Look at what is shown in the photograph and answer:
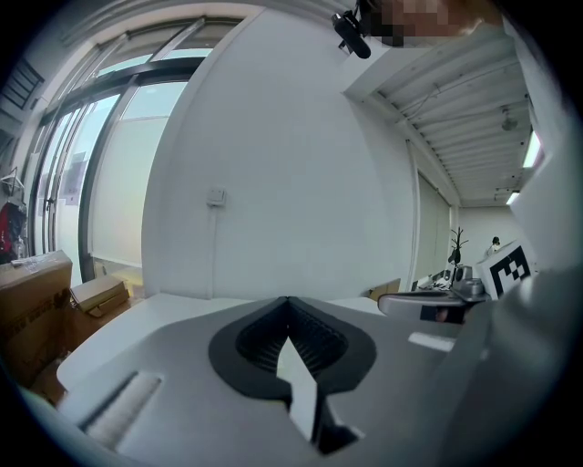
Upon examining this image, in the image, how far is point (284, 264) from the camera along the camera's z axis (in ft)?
2.433

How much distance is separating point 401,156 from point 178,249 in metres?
2.204

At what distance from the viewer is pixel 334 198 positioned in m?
0.854

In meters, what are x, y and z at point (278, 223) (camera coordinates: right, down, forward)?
(-0.060, -0.045, 0.726)

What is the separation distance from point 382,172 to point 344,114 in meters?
0.607

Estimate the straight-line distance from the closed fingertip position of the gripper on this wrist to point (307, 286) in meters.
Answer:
0.745

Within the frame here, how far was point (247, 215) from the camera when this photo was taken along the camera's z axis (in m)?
0.672

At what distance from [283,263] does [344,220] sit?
1.622 feet

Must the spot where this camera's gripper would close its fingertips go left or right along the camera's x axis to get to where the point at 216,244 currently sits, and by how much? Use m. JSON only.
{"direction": "left", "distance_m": 0.362}

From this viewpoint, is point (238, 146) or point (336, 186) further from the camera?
point (336, 186)

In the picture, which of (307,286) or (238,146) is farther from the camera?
(307,286)

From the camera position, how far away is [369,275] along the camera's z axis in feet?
3.262

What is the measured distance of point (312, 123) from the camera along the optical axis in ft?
2.612

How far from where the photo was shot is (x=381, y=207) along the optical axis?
3.407 ft

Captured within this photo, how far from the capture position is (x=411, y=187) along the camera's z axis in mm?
1306

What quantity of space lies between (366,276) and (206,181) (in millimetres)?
1249

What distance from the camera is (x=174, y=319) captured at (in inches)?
14.33

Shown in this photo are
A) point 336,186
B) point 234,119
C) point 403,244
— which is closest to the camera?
point 234,119

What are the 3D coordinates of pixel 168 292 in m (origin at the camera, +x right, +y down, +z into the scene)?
(-0.609, 0.306, 0.525)

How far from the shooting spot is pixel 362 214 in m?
0.947

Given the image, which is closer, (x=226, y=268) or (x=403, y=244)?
(x=226, y=268)

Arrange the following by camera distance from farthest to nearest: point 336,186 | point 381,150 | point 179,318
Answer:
point 381,150, point 336,186, point 179,318

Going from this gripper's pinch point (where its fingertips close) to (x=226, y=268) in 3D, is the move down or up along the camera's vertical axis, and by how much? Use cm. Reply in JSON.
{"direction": "down", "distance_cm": 13.1}

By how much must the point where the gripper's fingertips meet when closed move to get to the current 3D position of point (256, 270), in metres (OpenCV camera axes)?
(-0.179, 0.149, 0.579)

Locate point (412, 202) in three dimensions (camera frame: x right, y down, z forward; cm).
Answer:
(145.5, -33.8, 130.1)

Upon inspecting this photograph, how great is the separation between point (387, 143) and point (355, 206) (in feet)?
3.173

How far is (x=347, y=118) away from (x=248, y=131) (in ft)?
2.827
